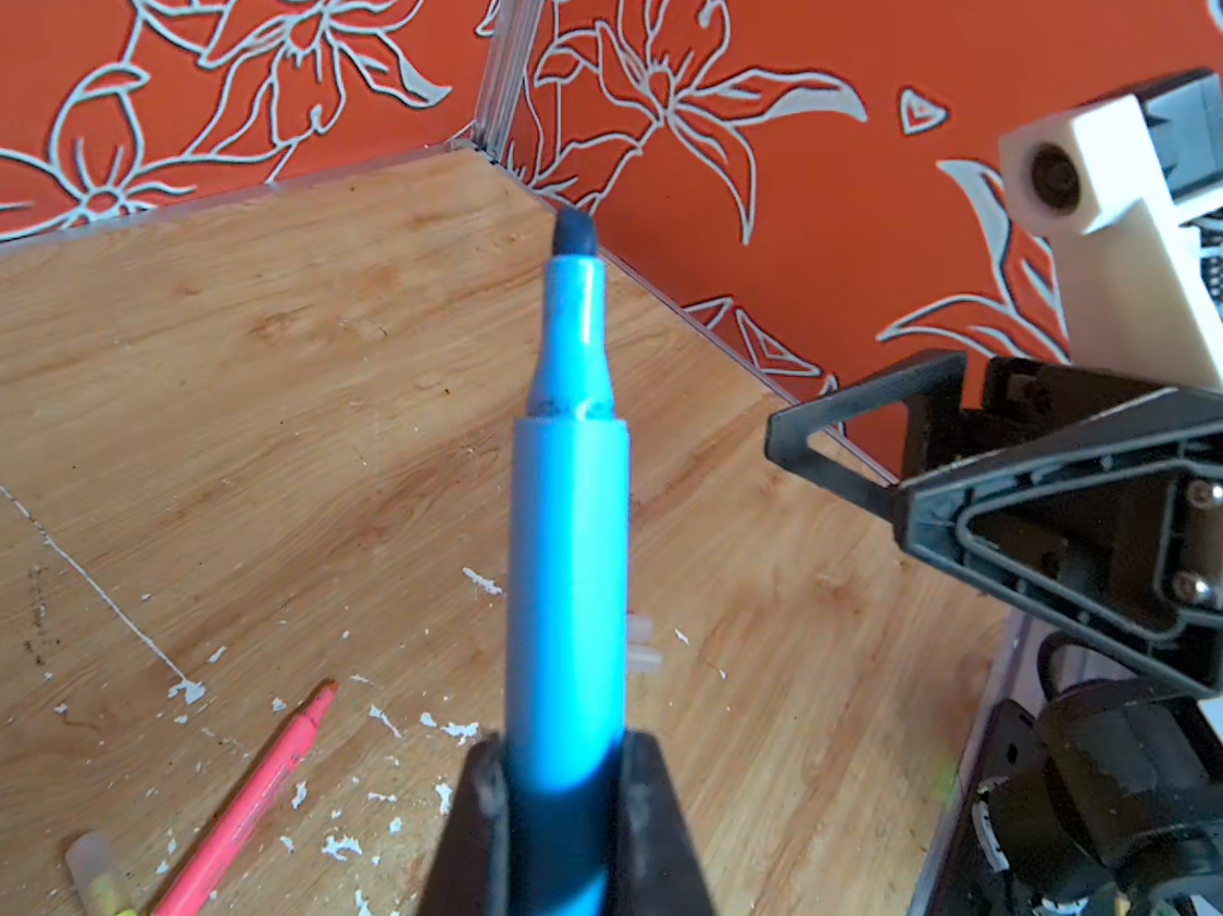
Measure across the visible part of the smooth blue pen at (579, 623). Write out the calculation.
Real span ≈ 1.4 cm
Opposite edges: (509, 622), (628, 625)
Span in pixels = sqrt((628 - 509)^2 + (625 - 622)^2) = 119 px
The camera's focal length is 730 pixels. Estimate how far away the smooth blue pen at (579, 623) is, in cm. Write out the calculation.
Depth = focal length * real span / span in pixels = 730 * 1.4 / 119 = 8.6 cm
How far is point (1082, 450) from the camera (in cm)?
17.2
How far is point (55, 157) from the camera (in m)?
0.576
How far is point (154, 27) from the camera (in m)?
0.577
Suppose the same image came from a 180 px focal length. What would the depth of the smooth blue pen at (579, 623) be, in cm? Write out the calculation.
Depth = focal length * real span / span in pixels = 180 * 1.4 / 119 = 2.1 cm
